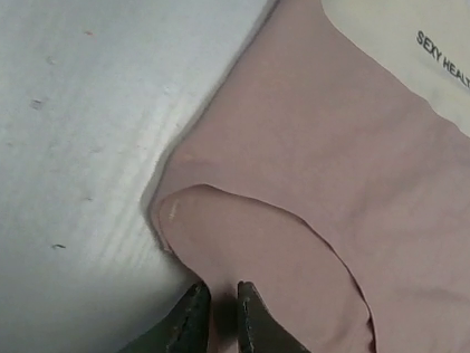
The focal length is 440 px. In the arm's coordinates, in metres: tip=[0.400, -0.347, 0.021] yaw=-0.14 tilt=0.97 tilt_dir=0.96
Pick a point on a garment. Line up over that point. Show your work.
Garment: at (372, 168)
Where the gripper would land: (215, 285)
Offset right in the image: about 0.085 m
Offset up in the image: about 0.045 m
Image right, in the arm's axes = (cos(yaw), sin(yaw)) = (cos(-0.14), sin(-0.14)) = (0.990, -0.140)
Image up, in the arm's axes = (-sin(yaw), cos(yaw)) = (0.140, 0.990)
Move = offset right * image right + offset up * image up = 0.085 * (0.990, -0.140) + 0.045 * (0.140, 0.990) = (0.090, 0.033) m
Target = tip + move = (0.400, -0.347) + (0.090, 0.033) = (0.490, -0.314) m
Length of the move = sqrt(0.090^2 + 0.033^2) = 0.096 m
Lined up already (within 0.02 m)? 0.096 >= 0.02, so no
